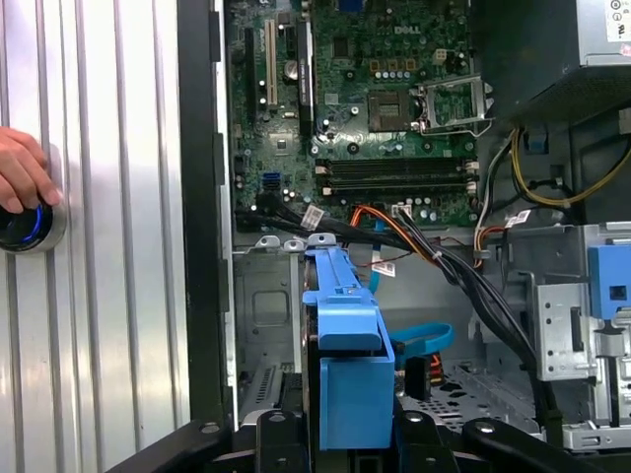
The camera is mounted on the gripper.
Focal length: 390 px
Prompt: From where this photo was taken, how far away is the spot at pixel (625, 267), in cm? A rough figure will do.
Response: 24 centimetres

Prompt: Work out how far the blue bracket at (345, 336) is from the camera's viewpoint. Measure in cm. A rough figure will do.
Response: 11 centimetres

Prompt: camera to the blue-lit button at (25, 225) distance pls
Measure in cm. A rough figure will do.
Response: 36 centimetres

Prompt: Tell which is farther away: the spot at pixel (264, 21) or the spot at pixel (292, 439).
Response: the spot at pixel (264, 21)

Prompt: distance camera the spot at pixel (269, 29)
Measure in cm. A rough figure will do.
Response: 38 centimetres

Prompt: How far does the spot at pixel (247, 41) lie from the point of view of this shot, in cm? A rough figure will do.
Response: 39 centimetres

